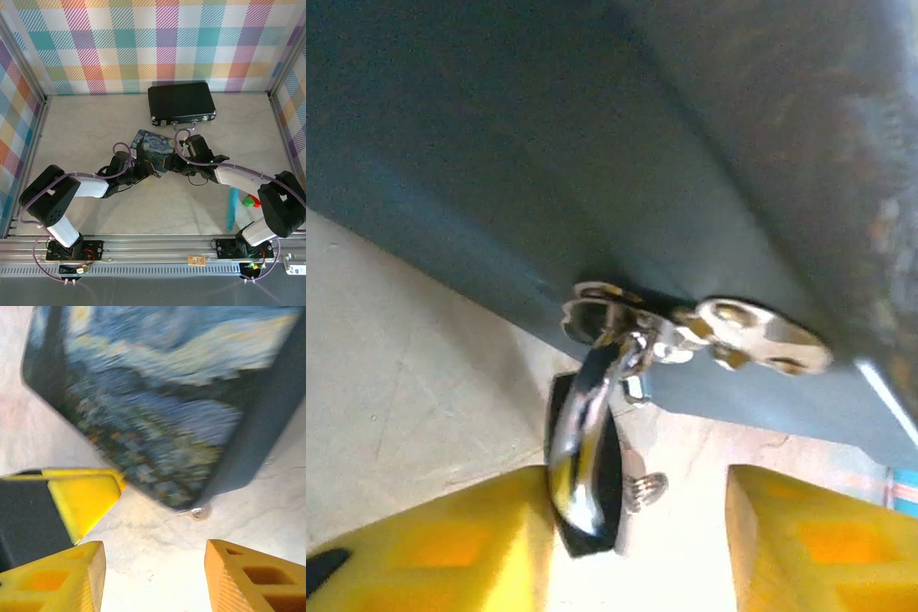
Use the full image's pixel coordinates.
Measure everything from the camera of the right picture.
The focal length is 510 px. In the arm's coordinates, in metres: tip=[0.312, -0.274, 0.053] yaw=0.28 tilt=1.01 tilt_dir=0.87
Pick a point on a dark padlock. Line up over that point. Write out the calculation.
Dark padlock: pixel (584, 445)
Where the gripper would land: (518, 463)
Error right in the image ~ -0.020 m, ignoring height (the point only appears right of the landing spot because of the viewpoint)
Error up in the image ~ 0.014 m
Image right, in the arm's axes = (cos(yaw), sin(yaw)) = (cos(0.28), sin(0.28)) = (0.961, 0.276)
Image up, in the arm's axes = (-sin(yaw), cos(yaw)) = (-0.276, 0.961)
Move = error right * image right + error up * image up = -0.020 * (0.961, 0.276) + 0.014 * (-0.276, 0.961) = (-0.023, 0.008) m
Target = tip + move = (0.312, -0.274) + (-0.023, 0.008) = (0.289, -0.266) m
Length of the move = sqrt((-0.023)**2 + 0.008**2) = 0.024 m
Lined up to begin with (within 0.02 m)? 0.024 >= 0.02, so no
